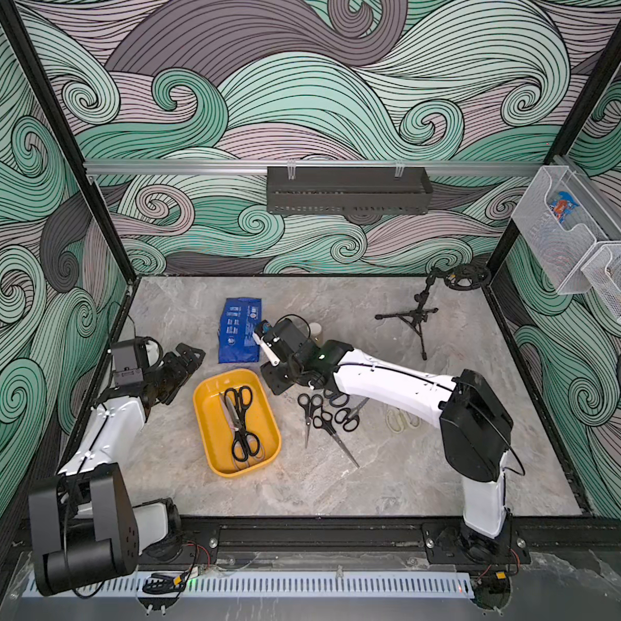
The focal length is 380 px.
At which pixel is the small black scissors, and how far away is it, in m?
(350, 418), 0.923 m
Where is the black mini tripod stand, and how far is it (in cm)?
(475, 278), 83.5 cm
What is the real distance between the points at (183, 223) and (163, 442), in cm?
62.2
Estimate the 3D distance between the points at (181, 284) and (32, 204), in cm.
47.9
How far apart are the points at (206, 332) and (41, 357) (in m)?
0.402
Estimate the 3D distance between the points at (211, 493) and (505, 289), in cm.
103.5
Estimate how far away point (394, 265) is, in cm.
124.7
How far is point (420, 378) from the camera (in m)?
0.534
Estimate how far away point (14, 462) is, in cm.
75.9
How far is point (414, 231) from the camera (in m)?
1.157
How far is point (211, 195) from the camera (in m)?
1.052
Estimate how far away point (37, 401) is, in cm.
82.9
